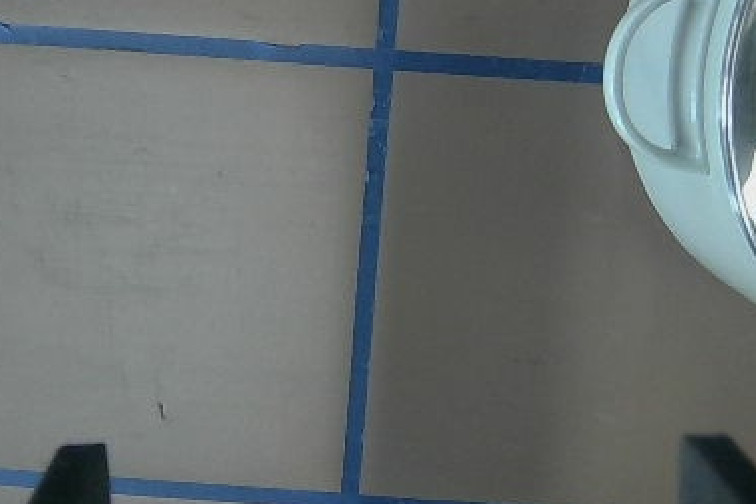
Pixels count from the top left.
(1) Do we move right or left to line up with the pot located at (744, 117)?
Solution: right
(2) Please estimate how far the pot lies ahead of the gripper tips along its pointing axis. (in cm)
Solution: approximately 17.3 cm
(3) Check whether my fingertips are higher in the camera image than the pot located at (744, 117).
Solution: no
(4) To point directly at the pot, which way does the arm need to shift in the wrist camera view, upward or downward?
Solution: up
